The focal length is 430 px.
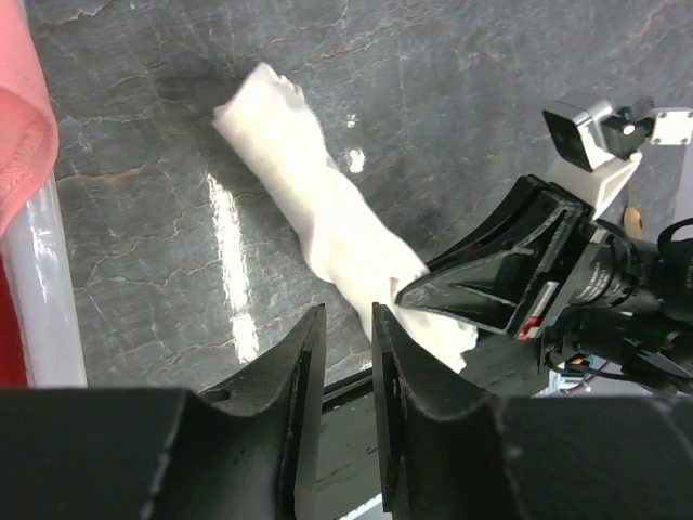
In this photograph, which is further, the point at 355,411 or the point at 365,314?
the point at 355,411

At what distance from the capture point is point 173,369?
0.885 feet

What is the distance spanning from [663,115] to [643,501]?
0.890ft

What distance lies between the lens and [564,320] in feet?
1.706

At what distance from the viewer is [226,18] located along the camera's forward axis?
24.0cm

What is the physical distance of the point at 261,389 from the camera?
0.078 metres

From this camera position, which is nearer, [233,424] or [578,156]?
[233,424]

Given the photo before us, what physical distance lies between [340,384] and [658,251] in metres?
0.255

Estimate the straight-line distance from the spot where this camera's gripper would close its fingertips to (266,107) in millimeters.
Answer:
136

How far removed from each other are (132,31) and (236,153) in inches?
3.15

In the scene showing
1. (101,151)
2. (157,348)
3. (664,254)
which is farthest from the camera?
(664,254)

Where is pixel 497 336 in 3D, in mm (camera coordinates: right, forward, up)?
(158, 461, -81)

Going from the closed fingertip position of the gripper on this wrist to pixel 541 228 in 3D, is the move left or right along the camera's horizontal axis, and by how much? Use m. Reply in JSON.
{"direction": "right", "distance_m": 0.119}

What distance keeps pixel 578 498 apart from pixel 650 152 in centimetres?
68.6

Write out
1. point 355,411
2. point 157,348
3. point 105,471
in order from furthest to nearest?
1. point 355,411
2. point 157,348
3. point 105,471

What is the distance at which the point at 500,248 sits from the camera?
0.903ft

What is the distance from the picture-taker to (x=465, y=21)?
339 millimetres

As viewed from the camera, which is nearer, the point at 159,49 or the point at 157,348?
the point at 159,49

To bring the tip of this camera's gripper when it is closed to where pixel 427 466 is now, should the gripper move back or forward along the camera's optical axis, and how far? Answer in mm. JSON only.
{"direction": "back", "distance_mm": 92}

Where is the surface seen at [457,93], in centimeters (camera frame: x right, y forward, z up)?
(8.7, 35.1, 14.0)

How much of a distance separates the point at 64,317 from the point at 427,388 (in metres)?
0.127

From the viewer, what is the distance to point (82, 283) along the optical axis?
23.0 centimetres

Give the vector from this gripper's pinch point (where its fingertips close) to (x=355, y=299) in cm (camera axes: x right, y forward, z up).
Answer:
(0.4, 14.7, -0.8)

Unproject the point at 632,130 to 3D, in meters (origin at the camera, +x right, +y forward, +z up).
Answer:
(0.159, 0.238, 0.075)

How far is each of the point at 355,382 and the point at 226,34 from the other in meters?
0.274

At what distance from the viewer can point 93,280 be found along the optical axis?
23.3 centimetres

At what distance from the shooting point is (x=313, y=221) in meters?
0.257
